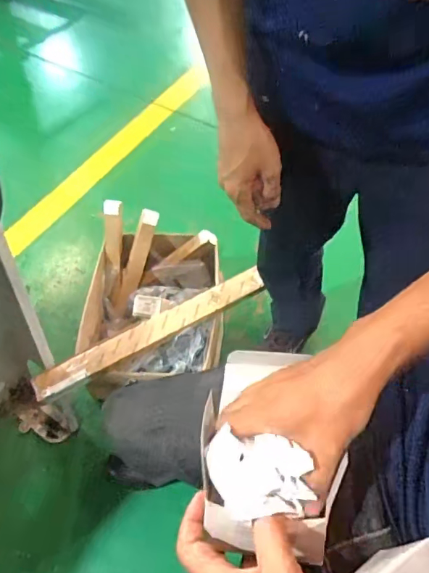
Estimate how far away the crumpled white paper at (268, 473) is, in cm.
37.3
